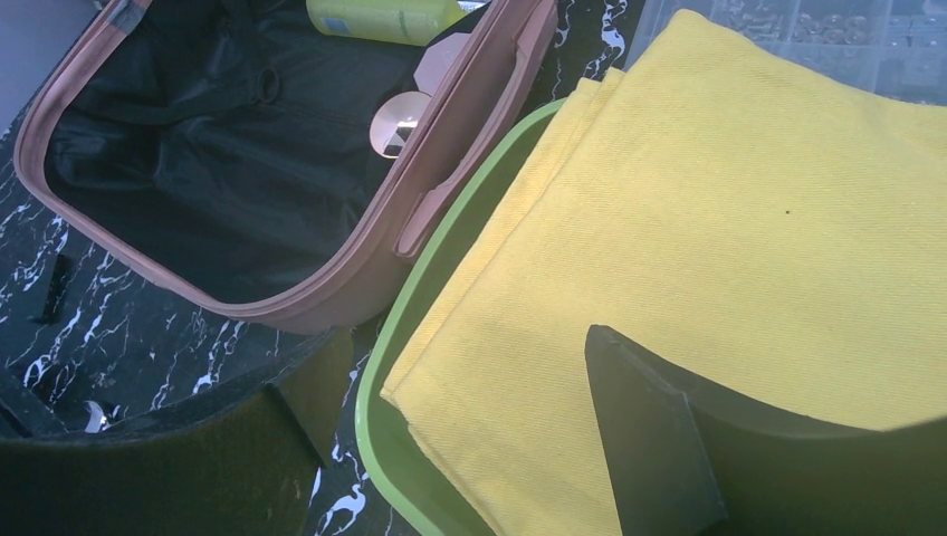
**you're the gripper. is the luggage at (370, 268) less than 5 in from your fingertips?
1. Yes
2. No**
2. No

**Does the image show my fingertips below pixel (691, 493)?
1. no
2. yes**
1. no

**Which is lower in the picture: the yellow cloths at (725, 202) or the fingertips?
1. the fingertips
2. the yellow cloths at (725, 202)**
1. the fingertips

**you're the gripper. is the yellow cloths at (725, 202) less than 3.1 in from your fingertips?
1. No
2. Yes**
1. No

